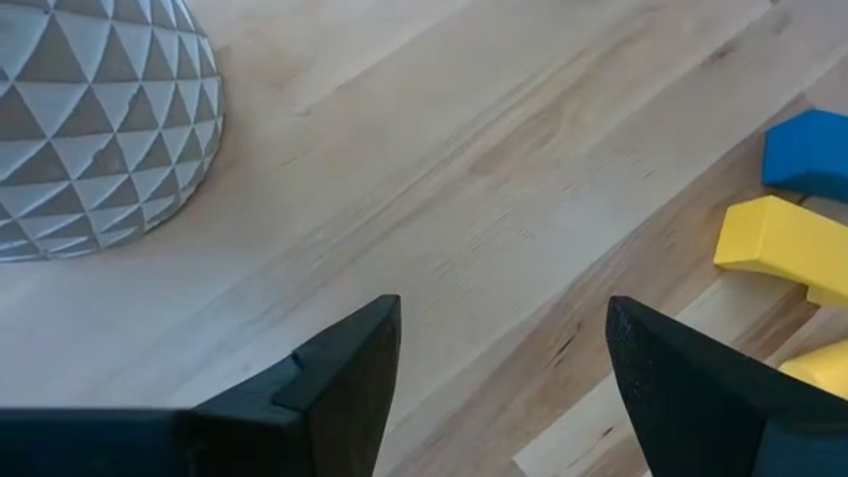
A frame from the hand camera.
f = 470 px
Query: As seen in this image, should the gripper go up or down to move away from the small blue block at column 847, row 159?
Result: down
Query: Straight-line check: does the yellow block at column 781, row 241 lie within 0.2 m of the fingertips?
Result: Yes.
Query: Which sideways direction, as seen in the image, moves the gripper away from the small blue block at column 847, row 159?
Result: left
